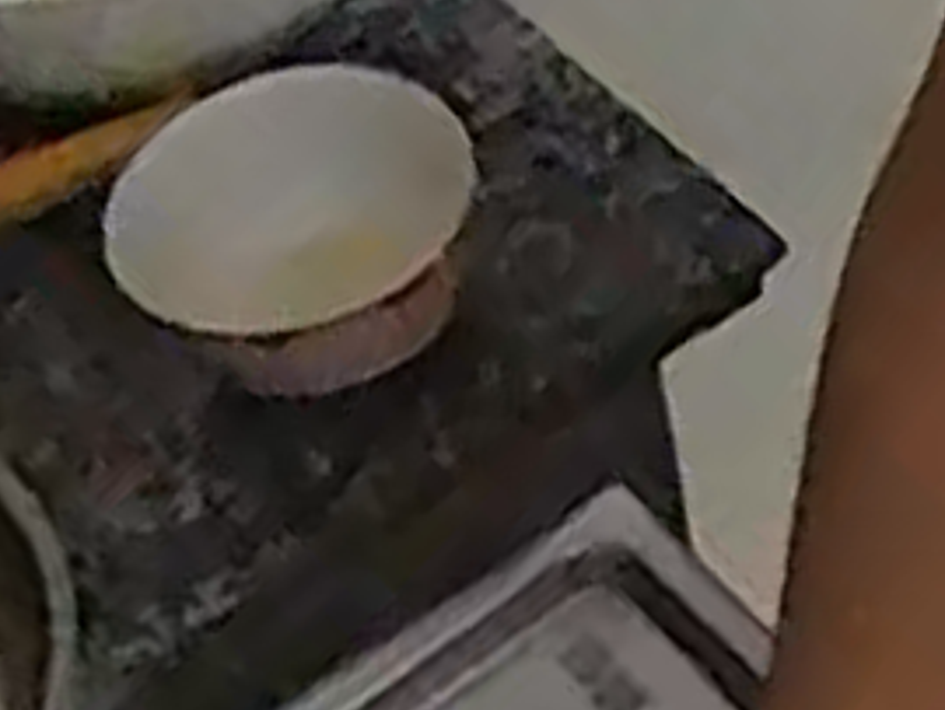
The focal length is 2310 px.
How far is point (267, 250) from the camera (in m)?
0.67
